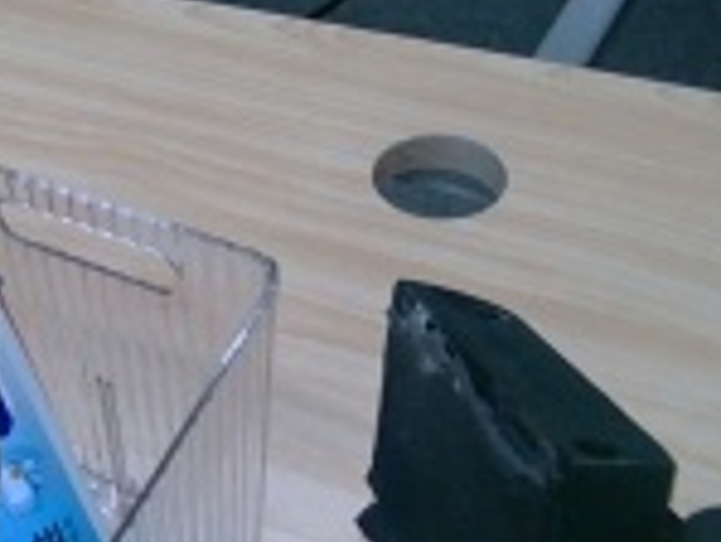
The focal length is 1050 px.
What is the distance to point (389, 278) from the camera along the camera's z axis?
389 millimetres

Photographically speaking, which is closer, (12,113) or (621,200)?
(621,200)

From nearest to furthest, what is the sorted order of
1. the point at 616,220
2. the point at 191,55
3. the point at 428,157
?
the point at 616,220 < the point at 428,157 < the point at 191,55

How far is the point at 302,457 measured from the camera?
1.088 feet

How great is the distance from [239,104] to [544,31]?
48.67 inches

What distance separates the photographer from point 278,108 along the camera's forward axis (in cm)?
45.7

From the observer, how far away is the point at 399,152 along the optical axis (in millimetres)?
444

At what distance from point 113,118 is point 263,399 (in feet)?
0.797

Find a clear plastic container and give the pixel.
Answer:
(147, 452)

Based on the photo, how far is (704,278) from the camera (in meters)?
0.394

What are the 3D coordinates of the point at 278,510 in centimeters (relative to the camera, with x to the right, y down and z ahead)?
(-2.5, 7.2, 31.7)

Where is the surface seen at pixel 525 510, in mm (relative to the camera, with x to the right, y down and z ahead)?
(12, 18, 81)

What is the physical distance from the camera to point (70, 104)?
45.7 centimetres

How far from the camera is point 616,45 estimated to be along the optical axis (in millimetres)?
1607

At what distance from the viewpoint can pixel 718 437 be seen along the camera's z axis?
346 mm

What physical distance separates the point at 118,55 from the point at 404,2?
124.9cm

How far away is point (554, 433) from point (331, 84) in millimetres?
400

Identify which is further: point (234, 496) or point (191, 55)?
point (191, 55)
